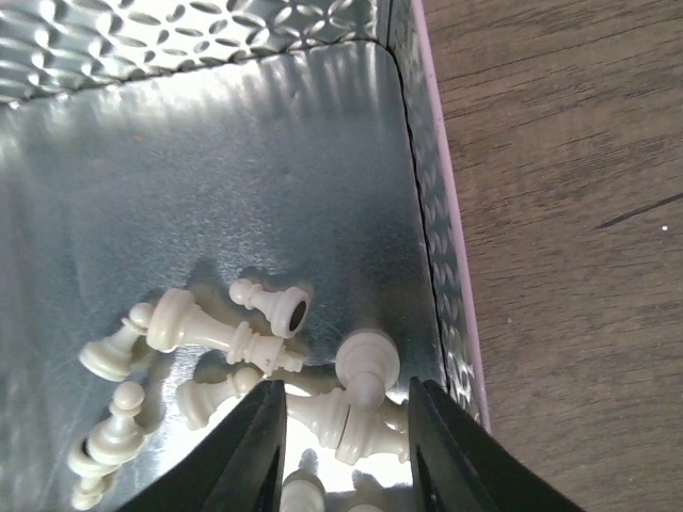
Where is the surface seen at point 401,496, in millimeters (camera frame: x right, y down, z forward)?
(20, 77, 132)

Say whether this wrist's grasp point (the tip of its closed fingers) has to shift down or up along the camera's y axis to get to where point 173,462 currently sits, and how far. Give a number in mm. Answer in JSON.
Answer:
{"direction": "down", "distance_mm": 35}

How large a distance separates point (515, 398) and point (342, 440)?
60 mm

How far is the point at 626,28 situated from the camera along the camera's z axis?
0.439 ft

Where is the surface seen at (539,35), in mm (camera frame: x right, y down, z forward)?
(66, -72, 135)

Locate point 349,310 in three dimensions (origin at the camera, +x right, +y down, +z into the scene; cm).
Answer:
(0.3, 1.8, 13.5)

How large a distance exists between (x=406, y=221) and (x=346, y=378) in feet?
0.17

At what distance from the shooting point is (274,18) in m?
0.12

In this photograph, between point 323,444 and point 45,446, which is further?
point 45,446

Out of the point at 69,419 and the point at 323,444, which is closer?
the point at 323,444

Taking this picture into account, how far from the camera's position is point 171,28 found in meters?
0.12

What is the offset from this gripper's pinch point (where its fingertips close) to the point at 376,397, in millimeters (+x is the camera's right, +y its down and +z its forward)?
(9, 7, 27)

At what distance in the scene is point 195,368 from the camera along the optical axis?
0.452 ft

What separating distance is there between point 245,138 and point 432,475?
0.11m

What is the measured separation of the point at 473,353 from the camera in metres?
0.09

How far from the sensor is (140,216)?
0.457ft

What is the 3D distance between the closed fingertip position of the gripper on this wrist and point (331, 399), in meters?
0.03

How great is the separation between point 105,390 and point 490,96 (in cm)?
16.2

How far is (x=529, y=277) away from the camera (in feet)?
0.44

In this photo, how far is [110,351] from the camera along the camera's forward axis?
129 millimetres

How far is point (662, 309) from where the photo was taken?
0.435ft

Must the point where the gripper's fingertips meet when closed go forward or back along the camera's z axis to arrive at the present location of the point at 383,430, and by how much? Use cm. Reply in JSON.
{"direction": "forward", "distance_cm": 2.8}

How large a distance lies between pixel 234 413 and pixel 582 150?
0.13 m

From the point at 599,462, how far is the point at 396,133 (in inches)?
4.93
